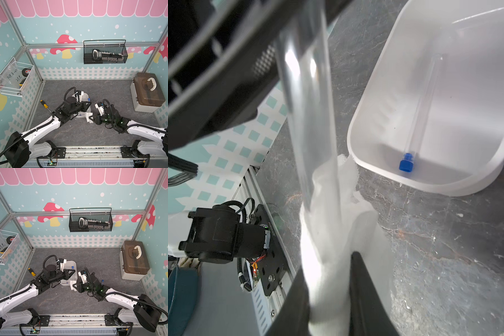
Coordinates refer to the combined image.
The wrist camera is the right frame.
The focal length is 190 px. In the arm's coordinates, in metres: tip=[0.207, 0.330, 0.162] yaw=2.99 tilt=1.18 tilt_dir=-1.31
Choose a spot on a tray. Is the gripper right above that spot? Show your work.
Tray: at (502, 151)
Spot straight below the gripper: (436, 279)
Error right in the image ≈ 0.085 m
Error up in the image ≈ 0.071 m
Image right, in the arm's axes = (cos(yaw), sin(yaw)) = (cos(2.99), sin(2.99)) = (-0.989, 0.151)
Image up, in the arm's axes = (-sin(yaw), cos(yaw)) = (-0.151, -0.989)
Move = error right × image right + error up × image up = 0.085 × (-0.989, 0.151) + 0.071 × (-0.151, -0.989) = (-0.095, -0.057) m
Target = tip + move = (0.207, 0.330) + (-0.095, -0.057) = (0.112, 0.273) m
Distance to move = √((-0.095)² + (-0.057)²) = 0.111 m
Lined up (within 0.02 m)? 0.111 ≥ 0.02, so no
